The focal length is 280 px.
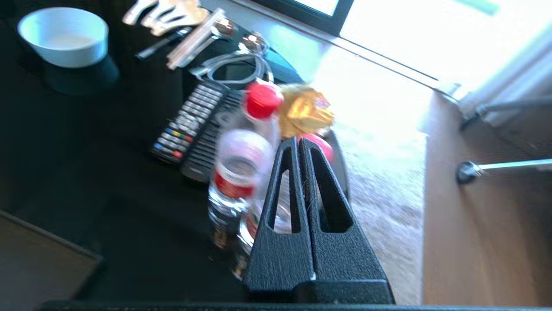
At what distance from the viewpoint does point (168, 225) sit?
358mm

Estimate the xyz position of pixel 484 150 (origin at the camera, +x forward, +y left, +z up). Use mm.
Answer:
(1318, -993, 37)

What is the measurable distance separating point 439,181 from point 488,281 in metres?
0.389

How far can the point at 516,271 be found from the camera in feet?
3.188

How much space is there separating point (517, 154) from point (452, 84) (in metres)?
0.465

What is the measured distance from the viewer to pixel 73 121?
0.413m

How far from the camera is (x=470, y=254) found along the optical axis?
0.971m

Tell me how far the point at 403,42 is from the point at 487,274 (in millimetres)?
1333

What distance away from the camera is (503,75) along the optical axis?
126.5 cm

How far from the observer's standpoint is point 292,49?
151.6cm

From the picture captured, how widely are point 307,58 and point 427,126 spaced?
2.281ft

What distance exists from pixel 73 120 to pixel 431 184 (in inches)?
46.65

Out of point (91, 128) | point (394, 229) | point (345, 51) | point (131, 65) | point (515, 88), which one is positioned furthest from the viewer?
point (345, 51)

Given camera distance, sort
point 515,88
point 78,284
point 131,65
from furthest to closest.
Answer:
point 515,88, point 131,65, point 78,284

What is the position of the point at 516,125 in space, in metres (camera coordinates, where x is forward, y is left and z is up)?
(1.369, -1.193, 0.161)

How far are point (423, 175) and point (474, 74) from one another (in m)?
0.673

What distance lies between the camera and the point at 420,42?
1.658m

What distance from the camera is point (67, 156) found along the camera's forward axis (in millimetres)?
379

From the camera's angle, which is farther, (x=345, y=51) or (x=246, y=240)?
(x=345, y=51)

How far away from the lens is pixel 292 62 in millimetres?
1441

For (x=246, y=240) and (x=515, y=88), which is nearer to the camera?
(x=246, y=240)

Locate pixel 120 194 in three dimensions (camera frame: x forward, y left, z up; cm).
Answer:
(36.7, 20.6, -4.8)

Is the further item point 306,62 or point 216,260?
point 306,62
